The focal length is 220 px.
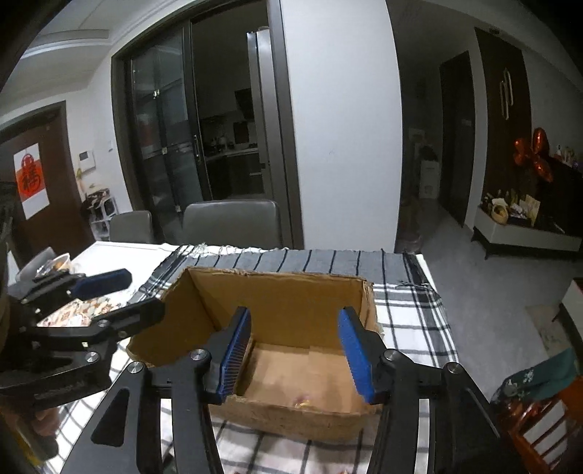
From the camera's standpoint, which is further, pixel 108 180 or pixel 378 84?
pixel 108 180

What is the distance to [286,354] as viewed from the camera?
0.310 m

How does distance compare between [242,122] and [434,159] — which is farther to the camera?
[242,122]

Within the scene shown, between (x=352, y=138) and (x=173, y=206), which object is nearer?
(x=352, y=138)

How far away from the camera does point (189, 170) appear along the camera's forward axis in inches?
58.26

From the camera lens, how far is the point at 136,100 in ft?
3.942

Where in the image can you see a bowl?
[54,263]

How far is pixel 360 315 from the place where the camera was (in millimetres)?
248

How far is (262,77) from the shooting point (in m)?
1.105

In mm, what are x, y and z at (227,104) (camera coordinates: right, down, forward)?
(-1073, -2353, 2921)

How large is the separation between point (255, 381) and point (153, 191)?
77.12 inches

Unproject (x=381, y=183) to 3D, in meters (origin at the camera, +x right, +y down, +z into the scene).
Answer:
(0.487, -0.380, 1.157)

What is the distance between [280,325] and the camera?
0.295m

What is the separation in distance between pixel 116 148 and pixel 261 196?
2233 millimetres

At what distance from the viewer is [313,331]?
0.949ft

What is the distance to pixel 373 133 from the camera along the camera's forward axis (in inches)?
40.11

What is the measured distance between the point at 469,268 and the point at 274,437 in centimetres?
195.4

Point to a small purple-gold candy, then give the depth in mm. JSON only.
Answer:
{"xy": [302, 400], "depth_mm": 248}

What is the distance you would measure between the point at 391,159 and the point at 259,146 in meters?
0.890
